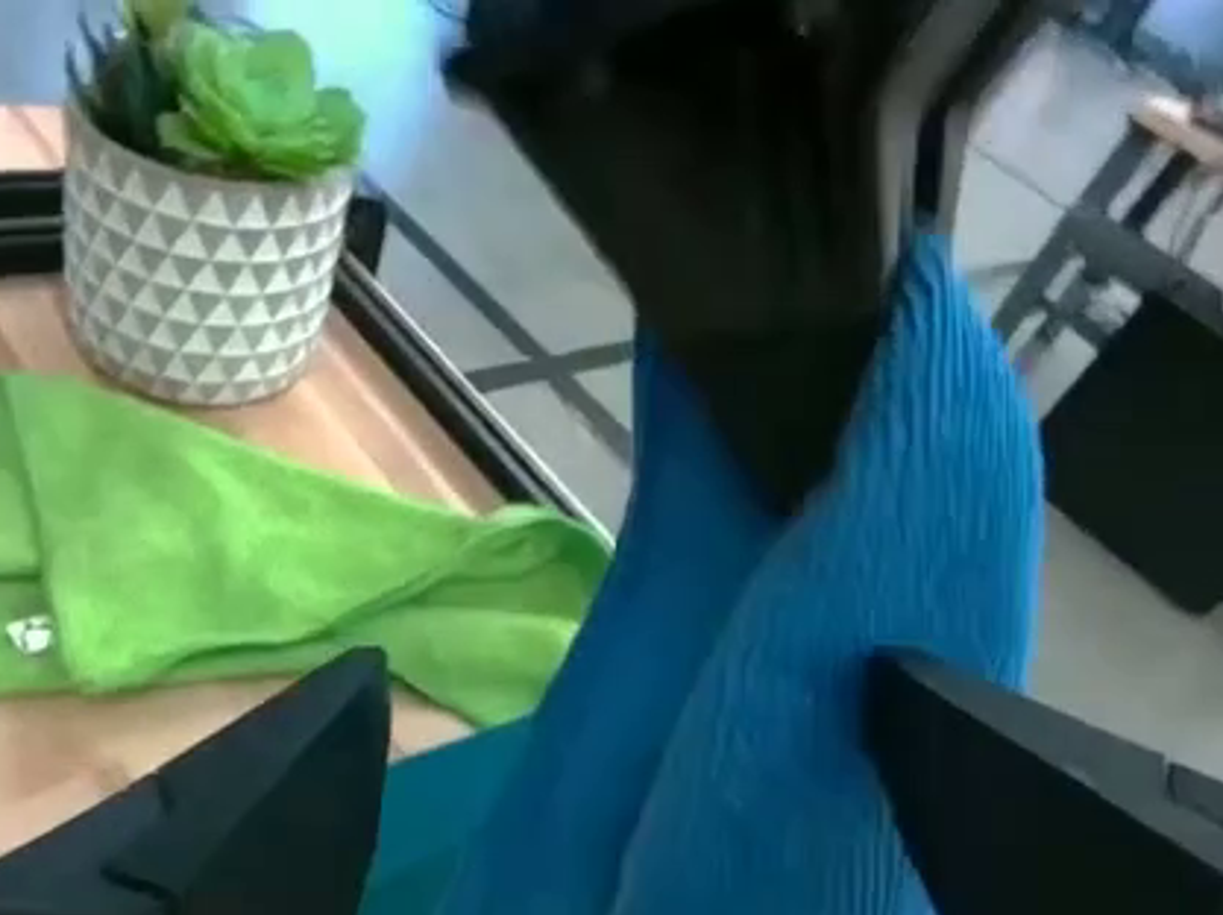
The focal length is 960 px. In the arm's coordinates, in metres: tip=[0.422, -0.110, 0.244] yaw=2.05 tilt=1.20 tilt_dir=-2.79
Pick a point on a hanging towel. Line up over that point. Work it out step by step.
Hanging towel: at (805, 734)
Where the gripper would land: (533, 885)
Gap right in the image: about 0.018 m
Gap up in the image: about -0.002 m
Image right, in the arm's axes = (cos(yaw), sin(yaw)) = (cos(2.05), sin(2.05)) = (-0.461, 0.887)
Image up, in the arm's axes = (-sin(yaw), cos(yaw)) = (-0.887, -0.461)
Move = gap right * image right + gap up * image up = 0.018 * (-0.461, 0.887) + (-0.002) * (-0.887, -0.461) = (-0.007, 0.017) m
Goal = tip + move = (0.422, -0.110) + (-0.007, 0.017) = (0.415, -0.093) m
Length of the move = sqrt((-0.007)^2 + 0.017^2) = 0.018 m
Lined up to begin with (within 0.02 m)? 0.018 < 0.02, so yes
